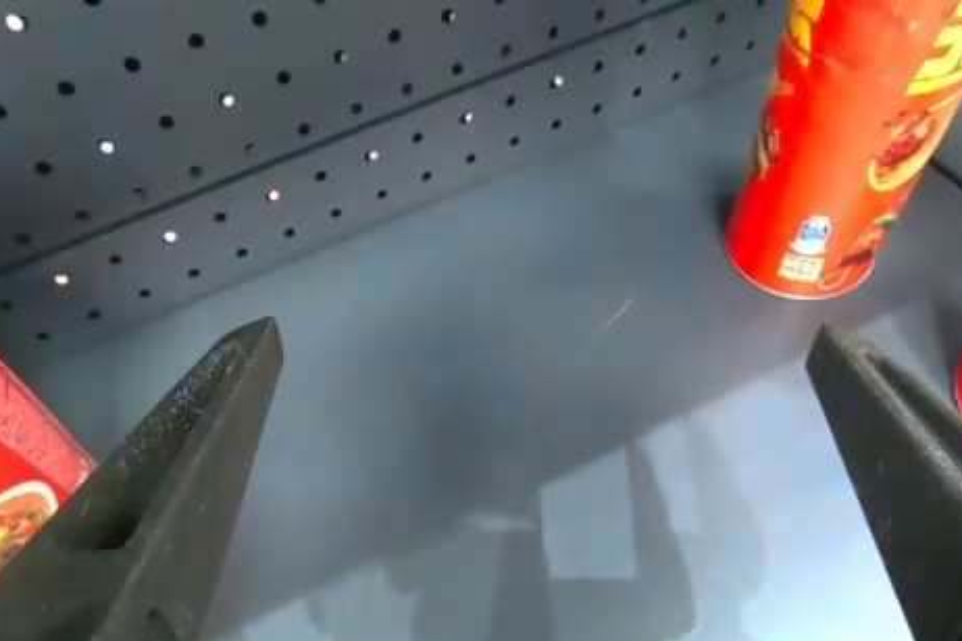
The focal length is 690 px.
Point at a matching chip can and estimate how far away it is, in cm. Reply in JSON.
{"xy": [881, 59], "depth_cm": 21.0}
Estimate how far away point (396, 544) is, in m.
0.259
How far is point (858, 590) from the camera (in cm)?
23.9
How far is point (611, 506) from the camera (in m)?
0.261
